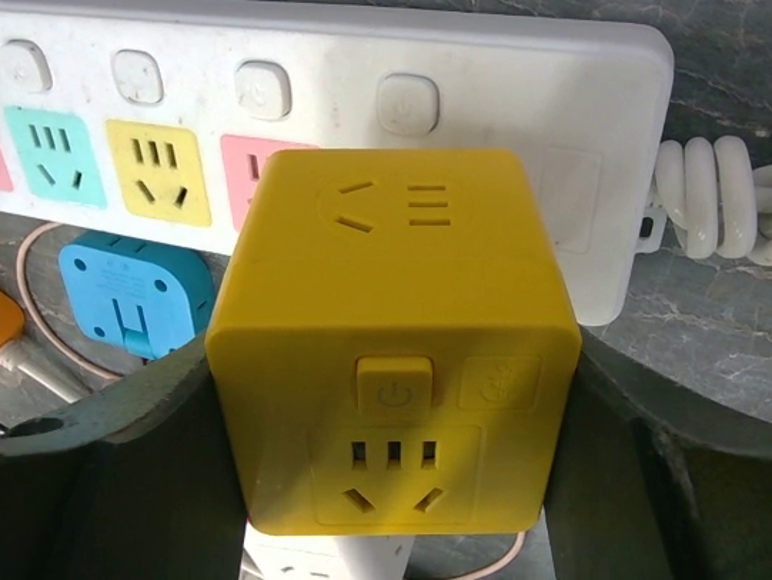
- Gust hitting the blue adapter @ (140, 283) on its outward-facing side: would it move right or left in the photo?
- right
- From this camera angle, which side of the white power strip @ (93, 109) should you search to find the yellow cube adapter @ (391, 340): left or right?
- right
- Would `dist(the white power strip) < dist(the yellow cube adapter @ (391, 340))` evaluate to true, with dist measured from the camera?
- no
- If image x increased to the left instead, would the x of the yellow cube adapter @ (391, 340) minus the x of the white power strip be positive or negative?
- negative
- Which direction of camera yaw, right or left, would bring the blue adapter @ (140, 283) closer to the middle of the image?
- left
